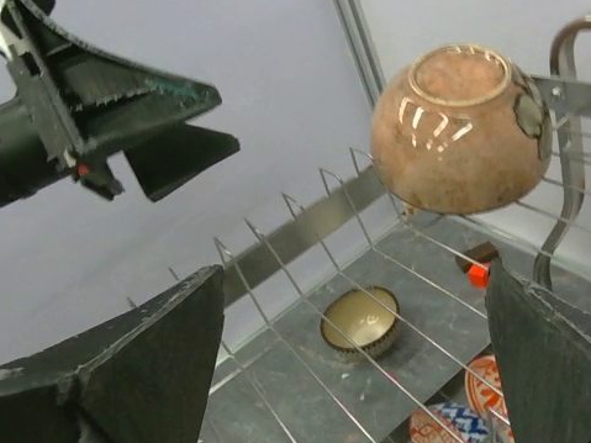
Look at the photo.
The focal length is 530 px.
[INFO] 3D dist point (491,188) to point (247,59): 0.55 m.
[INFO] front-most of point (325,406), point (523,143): Point (523,143).
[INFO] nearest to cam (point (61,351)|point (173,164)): Point (61,351).
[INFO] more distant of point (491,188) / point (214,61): Point (214,61).
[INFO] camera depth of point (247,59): 0.79 m.
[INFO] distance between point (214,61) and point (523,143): 0.55 m.
